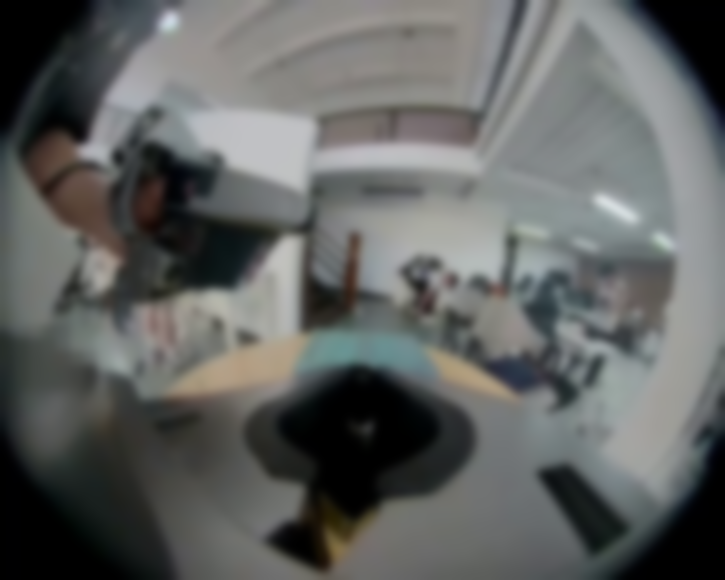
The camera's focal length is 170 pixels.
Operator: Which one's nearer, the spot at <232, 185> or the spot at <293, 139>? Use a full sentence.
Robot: The spot at <232, 185> and the spot at <293, 139> differ in depth, and the closer of them is the spot at <232, 185>.
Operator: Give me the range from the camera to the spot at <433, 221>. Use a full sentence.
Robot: In this image, the depth of the spot at <433, 221> is roughly 3.38 m.
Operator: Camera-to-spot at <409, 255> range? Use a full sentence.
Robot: Along the camera's viewing axis, the spot at <409, 255> is 3.62 m out.
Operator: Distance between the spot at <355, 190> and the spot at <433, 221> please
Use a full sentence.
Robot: From the spot at <355, 190> to the spot at <433, 221> it is 1.93 m.
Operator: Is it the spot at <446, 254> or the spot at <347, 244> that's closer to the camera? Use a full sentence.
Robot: Measured from the camera, the closer of the spot at <446, 254> and the spot at <347, 244> is the spot at <446, 254>.
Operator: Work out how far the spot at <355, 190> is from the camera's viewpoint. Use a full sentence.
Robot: The camera depth at the spot at <355, 190> is 3.74 m.
